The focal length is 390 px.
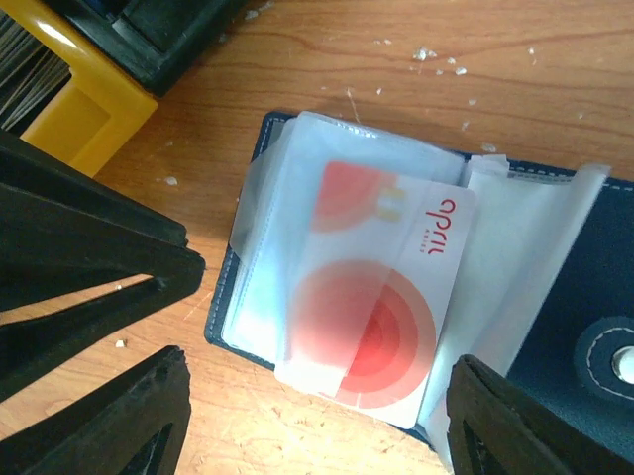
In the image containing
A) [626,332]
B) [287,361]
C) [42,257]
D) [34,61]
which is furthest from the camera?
[34,61]

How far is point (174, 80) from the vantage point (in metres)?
0.154

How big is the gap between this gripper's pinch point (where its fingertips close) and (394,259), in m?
0.053

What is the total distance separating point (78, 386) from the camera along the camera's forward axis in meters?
0.197

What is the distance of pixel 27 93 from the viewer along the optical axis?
202 mm

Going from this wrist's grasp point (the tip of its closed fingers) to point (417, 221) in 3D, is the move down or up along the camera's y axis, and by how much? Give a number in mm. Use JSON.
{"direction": "up", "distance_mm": 38}

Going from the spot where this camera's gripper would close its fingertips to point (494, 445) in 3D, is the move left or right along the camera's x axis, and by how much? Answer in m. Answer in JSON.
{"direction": "right", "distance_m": 0.031}

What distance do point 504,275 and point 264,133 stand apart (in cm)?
10.8

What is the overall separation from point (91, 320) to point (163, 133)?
0.339ft

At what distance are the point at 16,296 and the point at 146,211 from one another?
0.051 meters

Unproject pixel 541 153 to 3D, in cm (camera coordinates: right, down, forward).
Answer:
(7.9, -2.9, 13.5)

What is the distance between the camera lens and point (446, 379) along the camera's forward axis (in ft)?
0.424

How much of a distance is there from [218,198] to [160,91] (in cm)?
5.0

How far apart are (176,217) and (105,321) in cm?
7.2

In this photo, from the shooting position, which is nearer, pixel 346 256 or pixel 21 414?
pixel 346 256

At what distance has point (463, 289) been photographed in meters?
0.130

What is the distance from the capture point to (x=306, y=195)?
14.7 cm

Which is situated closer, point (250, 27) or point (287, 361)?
point (287, 361)

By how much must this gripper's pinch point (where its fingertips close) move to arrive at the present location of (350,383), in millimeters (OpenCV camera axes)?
(10, 20, 41)

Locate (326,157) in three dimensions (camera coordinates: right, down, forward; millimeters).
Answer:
(4, -29, 144)

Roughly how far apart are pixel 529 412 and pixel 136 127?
165 mm

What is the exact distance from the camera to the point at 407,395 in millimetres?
132

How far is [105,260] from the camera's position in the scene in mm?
107

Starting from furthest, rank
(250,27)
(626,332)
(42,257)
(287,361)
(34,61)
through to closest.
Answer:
(34,61) > (250,27) > (287,361) > (626,332) > (42,257)

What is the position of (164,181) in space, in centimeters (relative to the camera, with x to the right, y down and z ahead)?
(-7.3, -2.6, 18.7)

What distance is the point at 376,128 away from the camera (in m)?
0.154

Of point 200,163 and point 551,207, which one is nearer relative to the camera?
point 551,207
